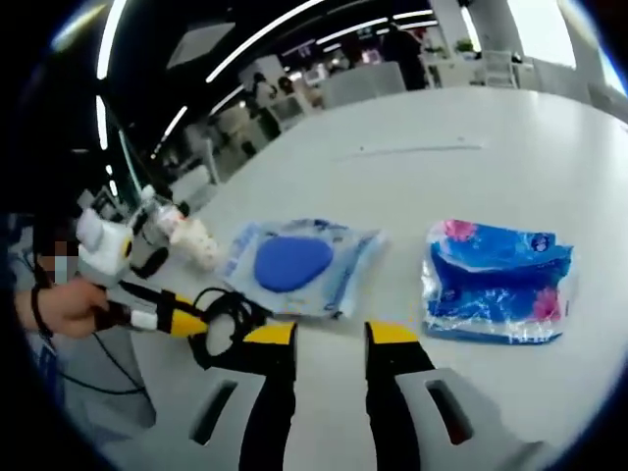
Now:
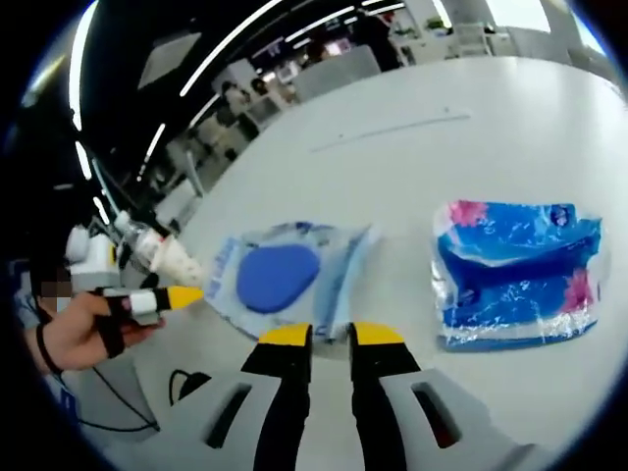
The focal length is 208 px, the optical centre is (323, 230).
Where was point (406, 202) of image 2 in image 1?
[411, 215]
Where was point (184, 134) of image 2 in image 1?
[205, 120]
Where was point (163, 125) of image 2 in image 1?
[185, 107]
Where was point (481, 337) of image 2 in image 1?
[458, 328]
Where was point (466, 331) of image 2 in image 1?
[446, 320]
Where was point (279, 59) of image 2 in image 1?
[308, 60]
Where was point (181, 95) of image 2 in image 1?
[206, 81]
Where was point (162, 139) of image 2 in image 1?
[182, 122]
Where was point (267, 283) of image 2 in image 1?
[284, 266]
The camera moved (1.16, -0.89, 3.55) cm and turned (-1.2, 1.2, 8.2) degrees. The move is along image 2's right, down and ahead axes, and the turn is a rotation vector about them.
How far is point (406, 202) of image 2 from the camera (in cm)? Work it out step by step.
Same point in image 1: (411, 215)
Lens distortion: small
Without the rotation = (411, 215) rotated by (1.2, -1.2, -8.2) degrees = (403, 199)
Disparity in x = 403 - 406 = -3 px, too small to triangulate
Depth by eye ≈ 18.5 cm
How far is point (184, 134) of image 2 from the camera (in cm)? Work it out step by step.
Same point in image 1: (205, 120)
Lens distortion: too large to triangulate
Depth by eye ≈ 345.6 cm
